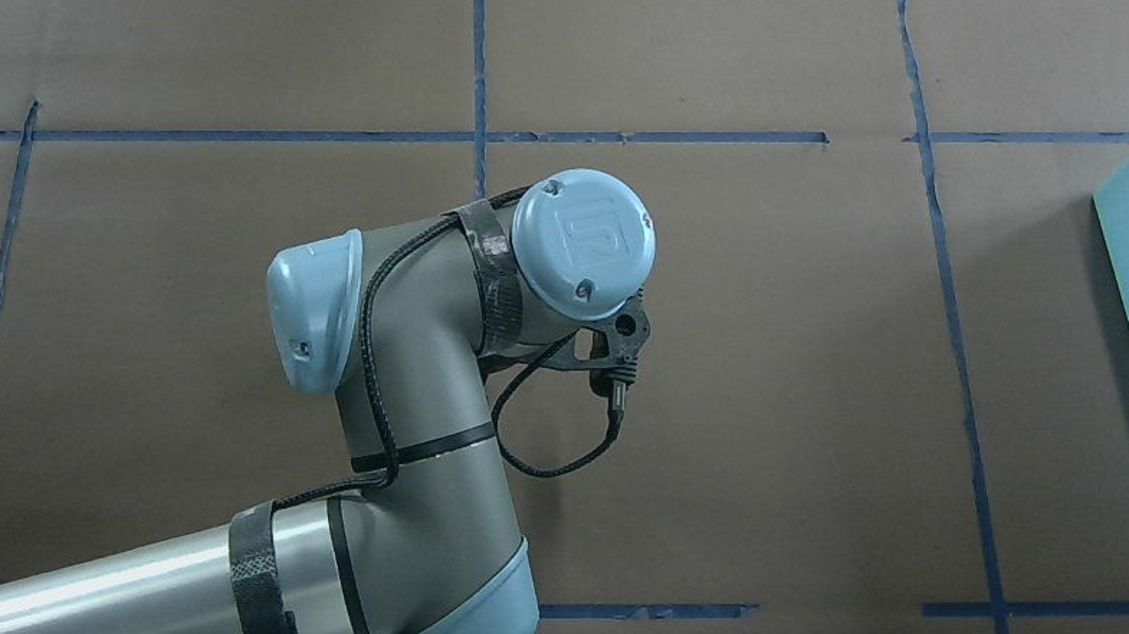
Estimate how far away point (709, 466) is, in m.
0.794
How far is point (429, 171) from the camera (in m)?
0.890
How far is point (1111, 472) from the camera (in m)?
0.794
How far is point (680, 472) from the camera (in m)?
0.794
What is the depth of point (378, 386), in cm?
48.8
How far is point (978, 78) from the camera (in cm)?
92.8
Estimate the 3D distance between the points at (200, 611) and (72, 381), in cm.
41.7
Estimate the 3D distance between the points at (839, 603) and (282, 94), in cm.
62.8
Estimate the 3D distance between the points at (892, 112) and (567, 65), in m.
0.296
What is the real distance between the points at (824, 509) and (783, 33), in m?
0.433
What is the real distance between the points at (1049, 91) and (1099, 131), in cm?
5.6
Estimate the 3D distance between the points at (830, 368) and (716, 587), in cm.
20.1
